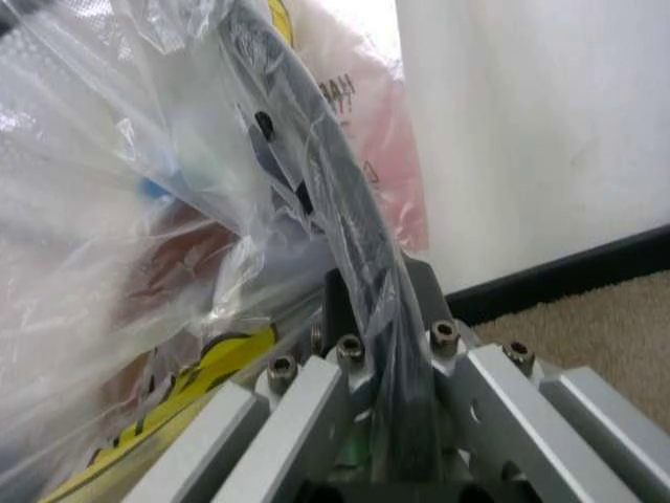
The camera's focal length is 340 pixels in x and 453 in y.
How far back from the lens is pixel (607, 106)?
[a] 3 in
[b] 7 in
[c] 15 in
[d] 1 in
c
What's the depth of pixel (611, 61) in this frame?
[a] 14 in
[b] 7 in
a
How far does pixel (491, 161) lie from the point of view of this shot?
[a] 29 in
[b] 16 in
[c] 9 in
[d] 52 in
b
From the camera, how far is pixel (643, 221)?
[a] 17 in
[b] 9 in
a
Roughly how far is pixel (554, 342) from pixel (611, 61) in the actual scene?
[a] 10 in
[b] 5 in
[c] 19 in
a
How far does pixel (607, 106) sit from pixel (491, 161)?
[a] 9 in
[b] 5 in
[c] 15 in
b
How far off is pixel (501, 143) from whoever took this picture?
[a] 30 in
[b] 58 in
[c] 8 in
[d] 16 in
d
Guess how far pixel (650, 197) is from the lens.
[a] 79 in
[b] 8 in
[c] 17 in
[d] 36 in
c
